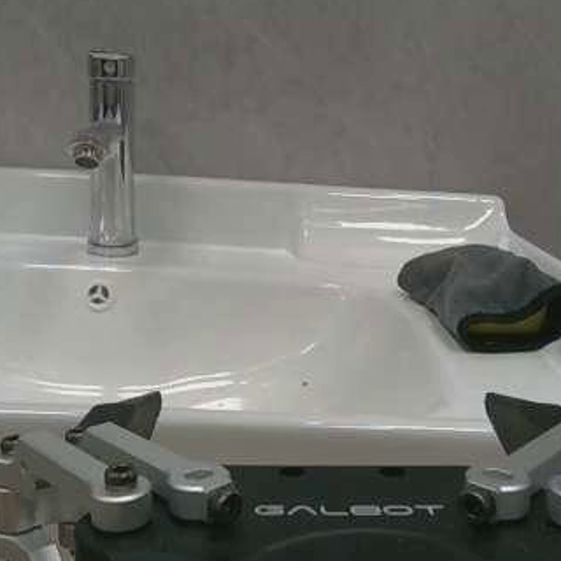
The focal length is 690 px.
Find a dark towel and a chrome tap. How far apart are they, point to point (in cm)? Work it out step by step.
Dark towel: at (488, 295), depth ≈ 48.7 cm
Chrome tap: at (99, 148), depth ≈ 55.0 cm
Offset in the image plane ≈ 31.5 cm
Depth offset = 55.0 - 48.7 = 6.3 cm
Total distance = √(offset in the image plane² + depth offset²) = √(31.5² + 6.3²) = 32.1 cm
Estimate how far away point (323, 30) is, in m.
0.71
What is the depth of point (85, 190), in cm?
71.2
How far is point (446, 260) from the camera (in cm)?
55.9
